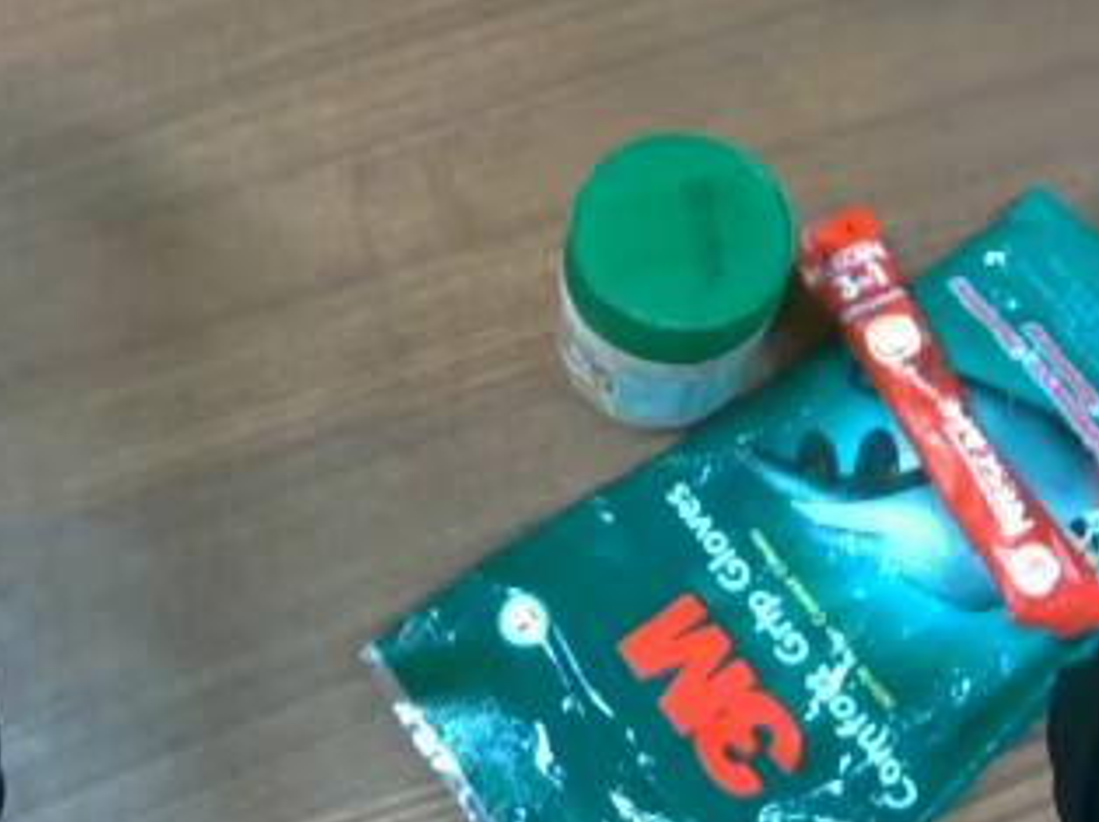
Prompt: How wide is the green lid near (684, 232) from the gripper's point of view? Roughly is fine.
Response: roughly 6cm

